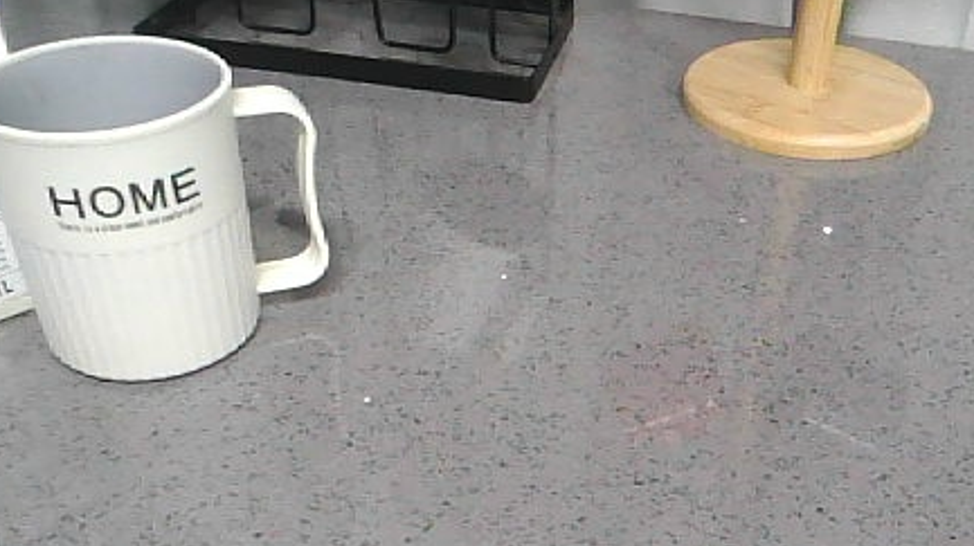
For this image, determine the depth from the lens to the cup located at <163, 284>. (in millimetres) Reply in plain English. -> Close to 380 mm.
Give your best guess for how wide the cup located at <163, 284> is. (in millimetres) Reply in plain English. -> Somewhere near 111 mm.
